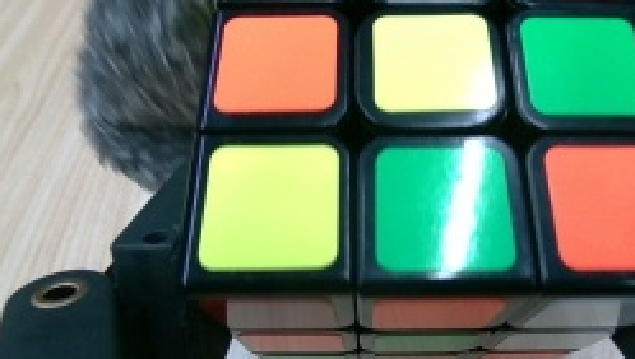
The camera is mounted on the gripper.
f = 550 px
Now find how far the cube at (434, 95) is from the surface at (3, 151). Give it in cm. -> about 24.6 centimetres
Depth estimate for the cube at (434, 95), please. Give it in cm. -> about 7.0 centimetres
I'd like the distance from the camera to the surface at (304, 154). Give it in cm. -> about 6.8 centimetres
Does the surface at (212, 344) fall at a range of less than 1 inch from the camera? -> no
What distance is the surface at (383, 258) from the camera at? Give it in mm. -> about 62 millimetres
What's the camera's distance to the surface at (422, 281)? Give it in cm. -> about 6.1 centimetres
